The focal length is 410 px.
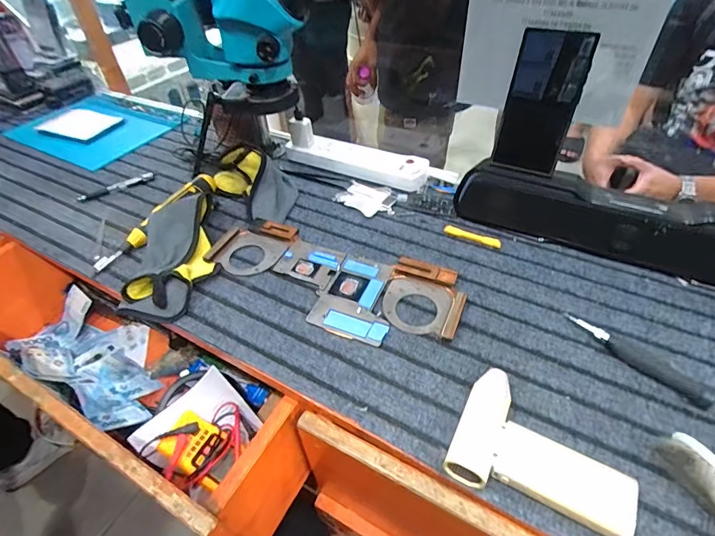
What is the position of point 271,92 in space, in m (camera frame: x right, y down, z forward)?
(-0.137, -0.281, 0.642)

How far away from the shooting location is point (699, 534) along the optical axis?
12.76 inches

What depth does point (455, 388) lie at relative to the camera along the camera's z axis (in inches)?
16.55

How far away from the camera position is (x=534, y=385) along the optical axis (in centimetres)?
42.0

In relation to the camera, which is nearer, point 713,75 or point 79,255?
point 79,255

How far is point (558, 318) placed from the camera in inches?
18.71

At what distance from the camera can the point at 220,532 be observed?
36.8 cm

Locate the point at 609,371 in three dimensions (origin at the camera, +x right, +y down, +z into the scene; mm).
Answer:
(261, 107, 426)

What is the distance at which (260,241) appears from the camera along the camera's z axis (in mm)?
588

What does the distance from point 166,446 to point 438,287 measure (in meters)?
0.37

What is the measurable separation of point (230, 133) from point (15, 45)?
718 millimetres

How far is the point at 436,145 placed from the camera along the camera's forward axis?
71.1cm

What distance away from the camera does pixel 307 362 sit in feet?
1.48

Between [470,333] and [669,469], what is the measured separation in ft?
0.67

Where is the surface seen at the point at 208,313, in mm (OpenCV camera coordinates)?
(-185, 56, 505)

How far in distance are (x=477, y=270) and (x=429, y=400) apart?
20.0 cm

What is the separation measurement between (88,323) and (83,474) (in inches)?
27.67

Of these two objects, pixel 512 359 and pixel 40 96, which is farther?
pixel 40 96

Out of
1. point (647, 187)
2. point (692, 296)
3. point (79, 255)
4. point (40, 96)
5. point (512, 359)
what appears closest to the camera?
point (512, 359)

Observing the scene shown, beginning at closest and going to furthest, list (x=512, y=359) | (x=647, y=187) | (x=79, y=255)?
1. (x=512, y=359)
2. (x=79, y=255)
3. (x=647, y=187)

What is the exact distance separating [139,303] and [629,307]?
1.923ft

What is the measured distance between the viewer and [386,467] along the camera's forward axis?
0.37 meters

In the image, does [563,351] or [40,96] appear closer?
[563,351]
